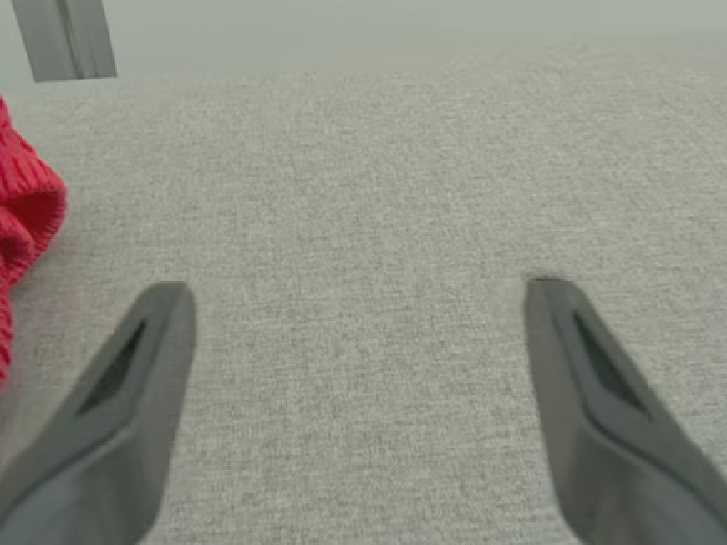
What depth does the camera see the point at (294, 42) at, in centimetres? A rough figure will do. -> 73 centimetres
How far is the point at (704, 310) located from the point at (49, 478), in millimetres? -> 231 millimetres
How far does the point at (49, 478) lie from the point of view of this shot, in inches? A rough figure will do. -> 3 inches
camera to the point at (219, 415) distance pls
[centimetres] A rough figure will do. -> 23 centimetres
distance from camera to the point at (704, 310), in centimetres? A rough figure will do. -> 26 centimetres
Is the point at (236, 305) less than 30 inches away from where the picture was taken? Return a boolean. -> true
